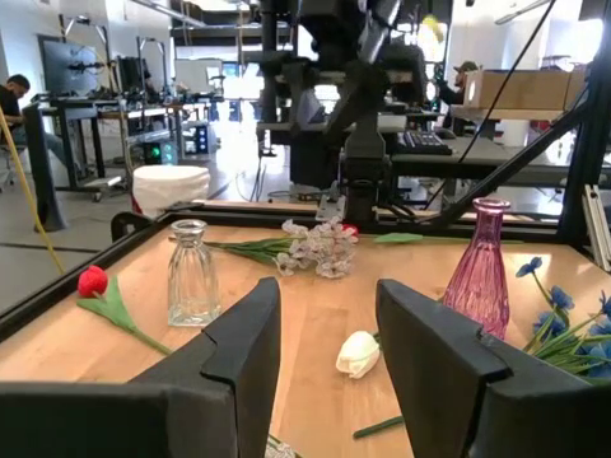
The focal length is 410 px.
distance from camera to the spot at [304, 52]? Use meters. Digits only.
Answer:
0.46
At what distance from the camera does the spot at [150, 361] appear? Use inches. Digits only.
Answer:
15
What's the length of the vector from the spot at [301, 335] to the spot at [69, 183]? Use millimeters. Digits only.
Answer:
4436
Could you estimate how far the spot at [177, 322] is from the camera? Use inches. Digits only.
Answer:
17
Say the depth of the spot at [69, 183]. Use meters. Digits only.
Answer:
4.12
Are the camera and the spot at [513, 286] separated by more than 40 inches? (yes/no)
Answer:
no
